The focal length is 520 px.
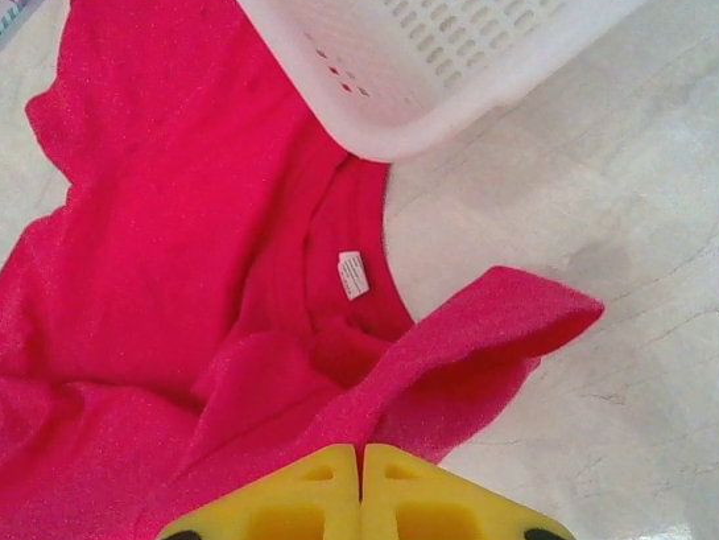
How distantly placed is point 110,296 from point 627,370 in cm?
36.8

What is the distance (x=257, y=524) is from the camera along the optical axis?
7.0cm

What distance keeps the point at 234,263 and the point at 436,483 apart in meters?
0.304

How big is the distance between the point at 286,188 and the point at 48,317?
25.0cm

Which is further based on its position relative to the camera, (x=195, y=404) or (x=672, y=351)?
(x=195, y=404)

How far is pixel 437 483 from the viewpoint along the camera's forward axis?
74 mm

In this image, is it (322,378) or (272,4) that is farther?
(322,378)

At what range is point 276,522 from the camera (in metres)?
0.072

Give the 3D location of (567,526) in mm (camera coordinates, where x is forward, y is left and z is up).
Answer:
(280, -114, -140)

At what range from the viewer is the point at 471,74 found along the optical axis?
0.297 metres

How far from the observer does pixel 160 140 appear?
38.9 cm

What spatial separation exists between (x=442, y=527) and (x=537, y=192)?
0.245 m

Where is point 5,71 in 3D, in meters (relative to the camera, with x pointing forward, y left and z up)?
(0.474, 0.328, 0.184)

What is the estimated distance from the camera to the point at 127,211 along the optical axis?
0.401 meters

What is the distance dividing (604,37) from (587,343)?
161 mm

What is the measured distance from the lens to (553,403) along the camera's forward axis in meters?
0.283

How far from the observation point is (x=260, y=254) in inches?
13.97

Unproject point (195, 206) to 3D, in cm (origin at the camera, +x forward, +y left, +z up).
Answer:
(37.4, 11.9, 4.6)

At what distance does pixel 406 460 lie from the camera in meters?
0.082

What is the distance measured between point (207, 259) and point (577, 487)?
0.899 ft

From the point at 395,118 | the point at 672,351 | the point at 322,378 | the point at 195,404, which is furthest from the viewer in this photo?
the point at 195,404

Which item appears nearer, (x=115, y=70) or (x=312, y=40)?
(x=312, y=40)

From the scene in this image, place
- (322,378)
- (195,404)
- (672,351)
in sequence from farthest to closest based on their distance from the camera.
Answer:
(195,404), (322,378), (672,351)
